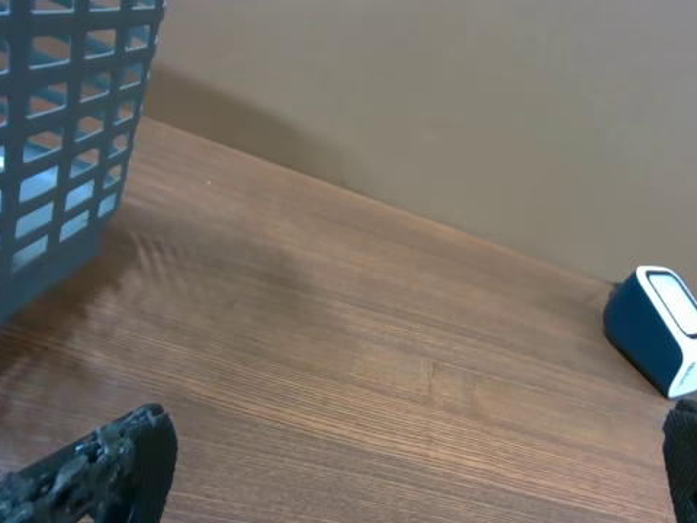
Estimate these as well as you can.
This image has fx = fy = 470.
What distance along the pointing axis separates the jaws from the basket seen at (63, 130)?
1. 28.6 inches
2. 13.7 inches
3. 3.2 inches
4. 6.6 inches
4.
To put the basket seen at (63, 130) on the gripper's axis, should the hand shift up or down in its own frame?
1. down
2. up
2.
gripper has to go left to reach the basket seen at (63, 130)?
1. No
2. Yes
2.
